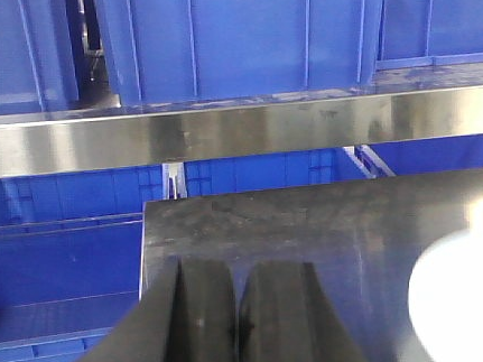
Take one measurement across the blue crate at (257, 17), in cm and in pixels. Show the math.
Physical size ≈ 32.6 cm
Edge pixels: (99, 25), (380, 11)
Size in pixels = sqrt((380 - 99)^2 + (25 - 11)^2) = 281 px
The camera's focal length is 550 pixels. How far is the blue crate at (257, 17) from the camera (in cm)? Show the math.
Distance from the camera = focal length * physical size / size in pixels = 550 * 32.6 / 281 = 63.8 cm
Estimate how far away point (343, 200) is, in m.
0.612
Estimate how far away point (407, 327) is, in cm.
42.6
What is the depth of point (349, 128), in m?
0.625
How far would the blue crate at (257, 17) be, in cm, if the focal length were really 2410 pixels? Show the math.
Distance from the camera = focal length * physical size / size in pixels = 2410 * 32.6 / 281 = 279.6 cm
